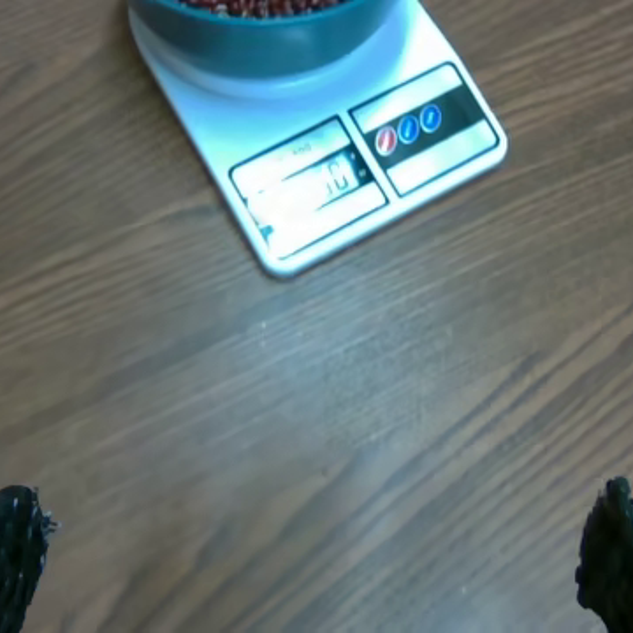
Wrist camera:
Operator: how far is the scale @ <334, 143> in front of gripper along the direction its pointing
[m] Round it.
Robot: 0.24 m along the approach axis.
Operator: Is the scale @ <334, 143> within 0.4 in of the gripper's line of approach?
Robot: no
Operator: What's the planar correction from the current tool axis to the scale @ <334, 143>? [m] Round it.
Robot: It's 0.01 m to the right and 0.02 m up in the gripper's frame.
